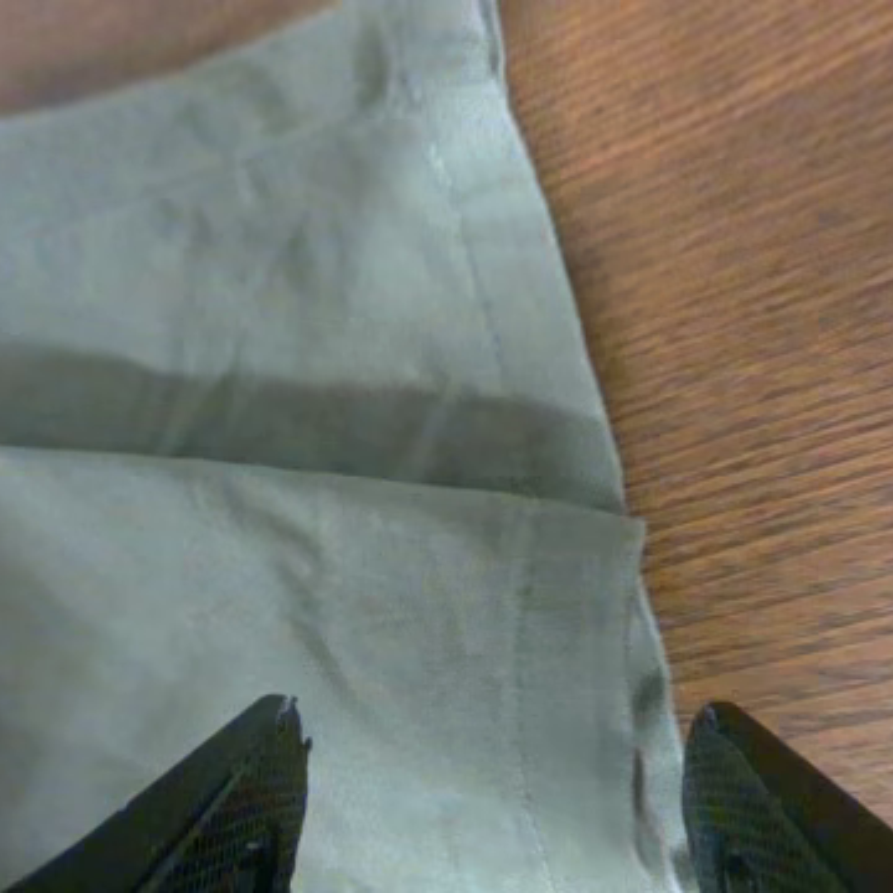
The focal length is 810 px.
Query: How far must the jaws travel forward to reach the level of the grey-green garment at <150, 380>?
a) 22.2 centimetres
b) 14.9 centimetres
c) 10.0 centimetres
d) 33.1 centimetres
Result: c)
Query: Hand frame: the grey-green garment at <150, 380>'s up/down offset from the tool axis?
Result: 0.8 centimetres up
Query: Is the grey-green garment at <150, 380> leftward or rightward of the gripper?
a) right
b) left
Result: b)
